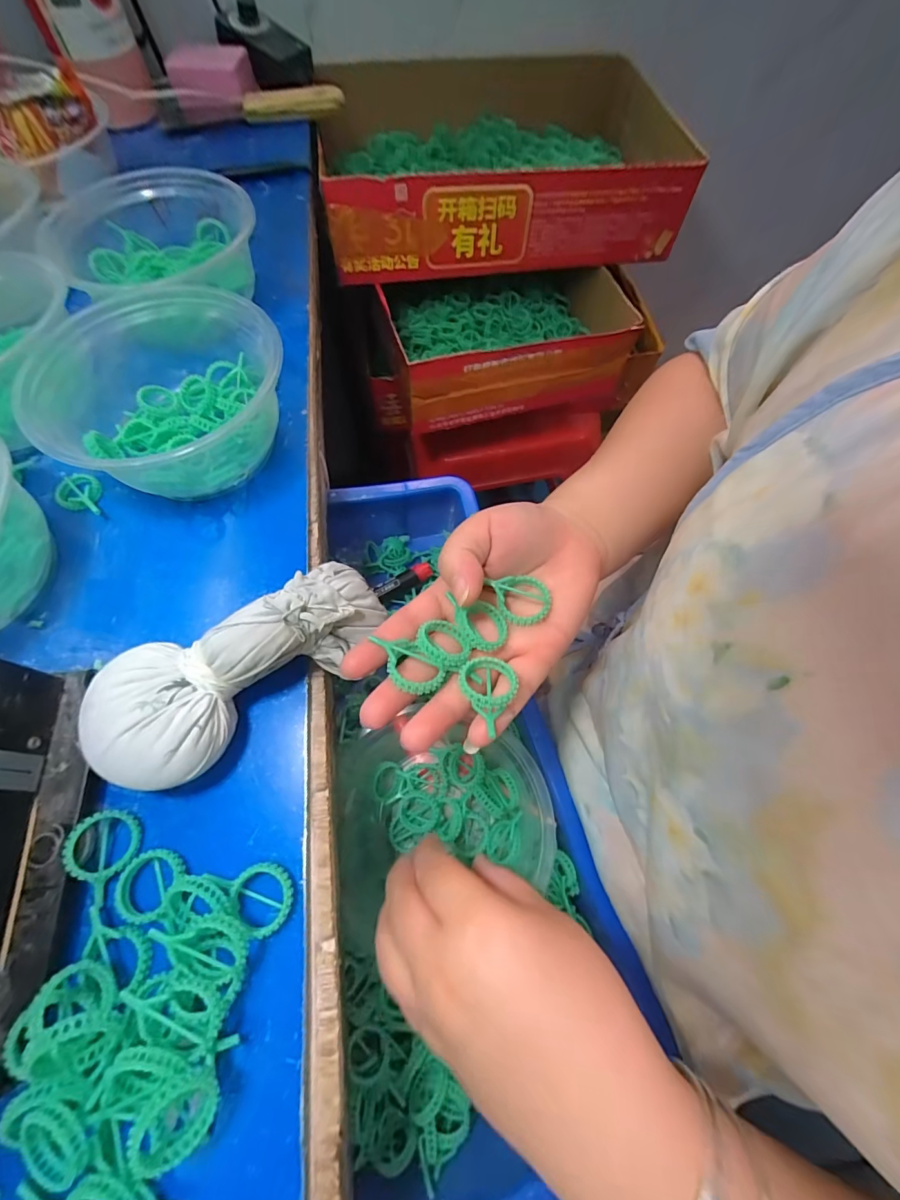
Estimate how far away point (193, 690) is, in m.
0.20
